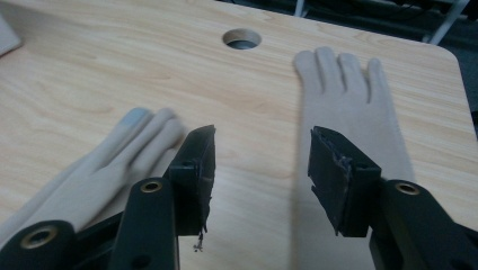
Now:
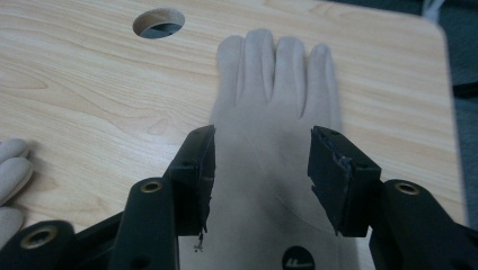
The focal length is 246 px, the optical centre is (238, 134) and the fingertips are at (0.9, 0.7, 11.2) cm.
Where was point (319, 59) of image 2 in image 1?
[375, 66]
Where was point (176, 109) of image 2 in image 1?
[271, 97]
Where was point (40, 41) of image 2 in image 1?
[153, 46]
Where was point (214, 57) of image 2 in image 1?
[291, 65]
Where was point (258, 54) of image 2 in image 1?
[329, 62]
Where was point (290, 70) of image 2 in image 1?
[354, 73]
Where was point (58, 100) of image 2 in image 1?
[180, 87]
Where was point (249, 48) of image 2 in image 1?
[322, 58]
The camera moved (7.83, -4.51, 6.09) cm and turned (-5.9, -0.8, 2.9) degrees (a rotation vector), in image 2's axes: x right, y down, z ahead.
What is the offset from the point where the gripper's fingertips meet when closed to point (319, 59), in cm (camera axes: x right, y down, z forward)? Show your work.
Same point in image 1: (375, 66)
Lens distortion: small
Corrected for the turn = (375, 66) rotated by (5.9, 0.8, -2.9) degrees = (380, 30)
Parallax in x = 380 − 319 = 61 px
Pixels from centre = 380 − 238 = 142 px
Depth = (focal length × move right − pixels from centre × move ahead) / parallax = (246 × 7.83 − 142 × 6.09) / 61 = (1926.18 − 864.78) / 61 = 1061.4 / 61 = 17.4 cm
Right of the camera = (x − centre x) × depth / focal length = (319 − 238) × 17.4 / 246 = 5.7 cm
Down from the camera = (y − centre y) × depth / focal length = (59 − 134) × 17.4 / 246 = -5.3 cm
Offset = (right, down, depth) − fingertips = (5.7, -5.3, 17.4) − (0.9, 0.7, 11.2) = (4.8, -6.0, 6.2) cm
Would closing now pinch that exact spot? no
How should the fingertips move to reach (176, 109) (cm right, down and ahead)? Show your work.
Same point in image 1: (271, 97)
Lens distortion: small
Corrected for the turn = (271, 97) rotated by (5.9, 0.8, -2.9) degrees = (273, 69)
Parallax in x = 273 − 176 = 97 px
Pixels from centre = 273 − 238 = 35 px
Depth = (focal length × move right − pixels from centre × move ahead) / parallax = (246 × 7.83 − 35 × 6.09) / 97 = (1926.18 − 213.15) / 97 = 1713.03 / 97 = 17.7 cm
Right of the camera = (x − centre x) × depth / focal length = (176 − 238) × 17.7 / 246 = -4.5 cm
Down from the camera = (y − centre y) × depth / focal length = (109 − 134) × 17.7 / 246 = -1.8 cm
Offset = (right, down, depth) − fingertips = (-4.5, -1.8, 17.7) − (0.9, 0.7, 11.2) = (-5.4, -2.5, 6.5) cm
Would closing now pinch that exact spot? no
